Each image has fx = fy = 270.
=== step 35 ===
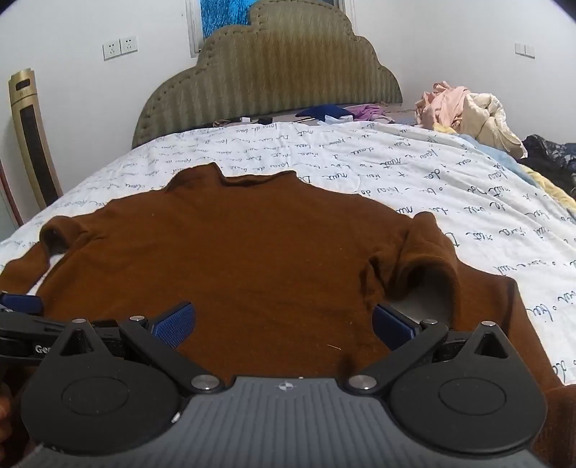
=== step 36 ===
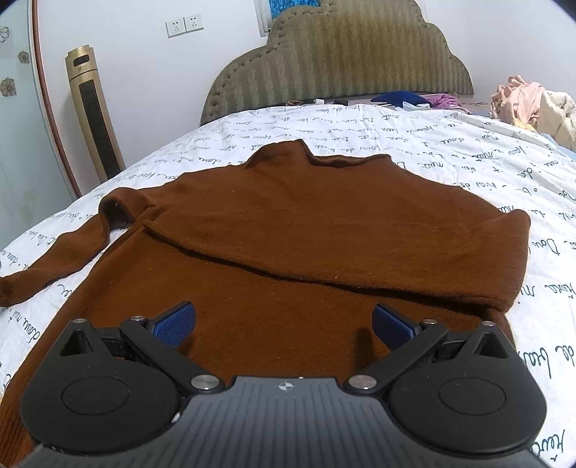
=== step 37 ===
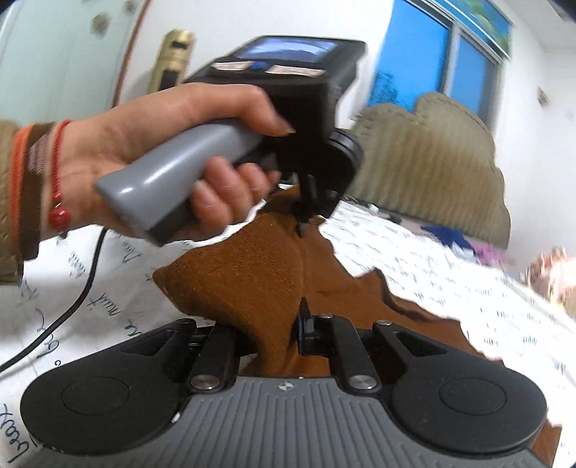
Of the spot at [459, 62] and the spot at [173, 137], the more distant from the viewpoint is the spot at [459, 62].
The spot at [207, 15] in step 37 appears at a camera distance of 0.882m.
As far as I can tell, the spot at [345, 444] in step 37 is 0.038m from the camera.
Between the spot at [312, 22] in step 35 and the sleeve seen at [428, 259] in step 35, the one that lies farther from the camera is the spot at [312, 22] in step 35.
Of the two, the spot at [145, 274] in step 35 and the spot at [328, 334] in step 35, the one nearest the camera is the spot at [328, 334] in step 35.
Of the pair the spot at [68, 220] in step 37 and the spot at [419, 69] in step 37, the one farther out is the spot at [419, 69] in step 37.
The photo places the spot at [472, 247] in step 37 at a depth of 1.035m.
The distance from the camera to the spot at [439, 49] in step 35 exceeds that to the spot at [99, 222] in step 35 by 1.108m.
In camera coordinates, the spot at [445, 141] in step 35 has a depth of 0.560m.
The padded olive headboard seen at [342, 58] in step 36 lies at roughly 1.187m from the camera.
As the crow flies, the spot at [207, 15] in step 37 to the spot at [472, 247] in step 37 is 1.649m.
